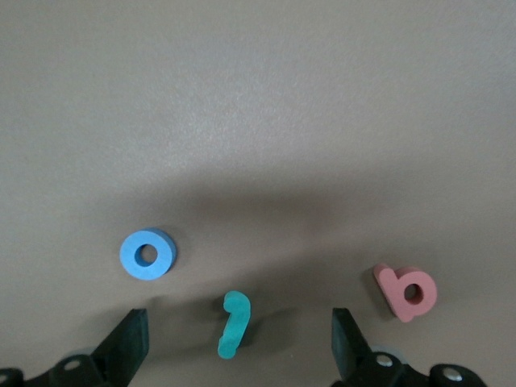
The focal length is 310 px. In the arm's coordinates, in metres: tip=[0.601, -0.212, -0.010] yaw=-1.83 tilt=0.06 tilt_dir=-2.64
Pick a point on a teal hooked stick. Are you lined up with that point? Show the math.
Teal hooked stick: at (234, 323)
Spot straight below the gripper: (240, 315)
Error right in the image: about -0.003 m
Error up in the image: about -0.001 m
Image right, in the arm's axes = (cos(yaw), sin(yaw)) = (cos(-1.83), sin(-1.83)) = (-0.256, -0.967)
Image up, in the arm's axes = (-sin(yaw), cos(yaw)) = (0.967, -0.256)
Move = error right * image right + error up * image up = -0.003 * (-0.256, -0.967) + (-0.001) * (0.967, -0.256) = (0.000, 0.003) m
Target = tip + move = (0.601, -0.212) + (0.000, 0.003) = (0.601, -0.209) m
Length of the move = sqrt(0.000^2 + 0.003^2) = 0.003 m
Lined up (within 0.02 m)? 0.003 < 0.02, so yes
